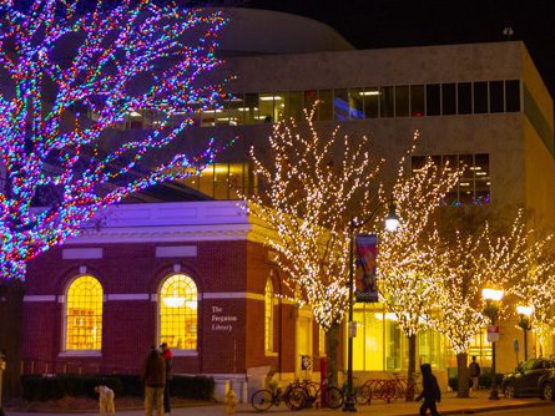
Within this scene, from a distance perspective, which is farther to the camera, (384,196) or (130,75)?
(384,196)

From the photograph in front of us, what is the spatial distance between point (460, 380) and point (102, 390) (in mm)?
20411

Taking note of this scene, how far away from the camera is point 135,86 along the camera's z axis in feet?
259

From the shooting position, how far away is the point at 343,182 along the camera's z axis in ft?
163

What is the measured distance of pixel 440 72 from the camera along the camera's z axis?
77.5 m

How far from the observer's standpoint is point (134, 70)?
3556 cm

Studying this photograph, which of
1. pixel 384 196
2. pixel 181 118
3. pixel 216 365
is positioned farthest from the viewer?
pixel 181 118

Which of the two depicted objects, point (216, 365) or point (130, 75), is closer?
point (130, 75)

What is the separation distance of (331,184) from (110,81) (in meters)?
17.8

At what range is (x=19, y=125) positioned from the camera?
112 feet

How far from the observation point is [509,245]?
6407 centimetres

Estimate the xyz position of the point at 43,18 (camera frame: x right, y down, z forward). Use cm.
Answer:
(-667, -543, 3387)

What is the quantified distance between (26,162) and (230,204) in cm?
1033

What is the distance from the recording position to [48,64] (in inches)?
1339

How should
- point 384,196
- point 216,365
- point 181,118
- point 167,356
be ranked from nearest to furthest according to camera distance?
point 167,356, point 216,365, point 384,196, point 181,118

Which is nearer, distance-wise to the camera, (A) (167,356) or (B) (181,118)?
(A) (167,356)

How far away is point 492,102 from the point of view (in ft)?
251

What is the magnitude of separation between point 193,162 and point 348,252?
37139 mm

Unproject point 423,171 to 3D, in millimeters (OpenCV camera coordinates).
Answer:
(6636, -1665, 53369)

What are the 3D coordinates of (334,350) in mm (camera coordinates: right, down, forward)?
(2123, 5226, 43705)

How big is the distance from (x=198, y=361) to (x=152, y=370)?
455 inches

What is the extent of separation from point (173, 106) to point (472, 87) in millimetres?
41227

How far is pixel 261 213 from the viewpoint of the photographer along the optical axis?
44236mm
